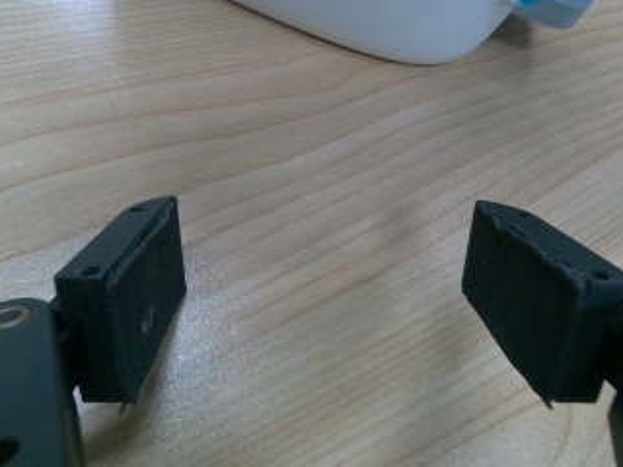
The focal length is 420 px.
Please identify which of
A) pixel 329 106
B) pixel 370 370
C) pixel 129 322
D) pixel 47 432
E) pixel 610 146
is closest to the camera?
pixel 47 432

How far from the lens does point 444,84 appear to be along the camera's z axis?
6.91 inches

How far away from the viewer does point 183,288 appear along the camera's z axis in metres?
0.104

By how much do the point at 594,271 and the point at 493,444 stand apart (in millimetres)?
60

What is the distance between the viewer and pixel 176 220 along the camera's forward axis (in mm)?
87

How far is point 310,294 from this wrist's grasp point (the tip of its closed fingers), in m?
0.016

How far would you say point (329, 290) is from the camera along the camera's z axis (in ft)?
0.379

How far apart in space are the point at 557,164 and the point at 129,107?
15.9 cm

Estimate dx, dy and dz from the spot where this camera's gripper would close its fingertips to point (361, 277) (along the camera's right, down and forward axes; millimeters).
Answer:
(8, 10, 8)

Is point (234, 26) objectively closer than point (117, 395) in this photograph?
No

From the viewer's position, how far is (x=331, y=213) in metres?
0.128

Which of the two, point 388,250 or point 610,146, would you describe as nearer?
point 388,250

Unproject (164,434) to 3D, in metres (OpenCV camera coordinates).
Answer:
(-0.031, 0.043, 0.088)

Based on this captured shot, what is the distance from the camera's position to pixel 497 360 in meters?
0.119

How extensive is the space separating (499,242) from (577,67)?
0.579 feet

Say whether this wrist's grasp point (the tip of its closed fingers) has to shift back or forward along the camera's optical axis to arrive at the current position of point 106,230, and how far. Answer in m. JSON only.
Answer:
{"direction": "back", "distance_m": 0.036}

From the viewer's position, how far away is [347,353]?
10.8cm

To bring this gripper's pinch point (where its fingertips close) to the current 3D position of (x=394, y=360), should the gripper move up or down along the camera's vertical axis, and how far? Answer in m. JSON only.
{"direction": "down", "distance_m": 0.031}

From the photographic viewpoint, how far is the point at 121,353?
0.066m

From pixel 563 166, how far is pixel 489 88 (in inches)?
1.75

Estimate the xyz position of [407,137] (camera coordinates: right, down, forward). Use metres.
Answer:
(0.035, -0.035, 0.154)

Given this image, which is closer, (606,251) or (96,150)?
(96,150)

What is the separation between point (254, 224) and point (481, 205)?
5.9 centimetres

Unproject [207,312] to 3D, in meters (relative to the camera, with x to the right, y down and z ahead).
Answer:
(-0.026, 0.019, 0.103)

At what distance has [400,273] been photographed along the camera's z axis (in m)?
0.124

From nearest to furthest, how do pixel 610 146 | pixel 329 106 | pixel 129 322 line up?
pixel 129 322, pixel 329 106, pixel 610 146

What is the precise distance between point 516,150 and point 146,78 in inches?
5.44
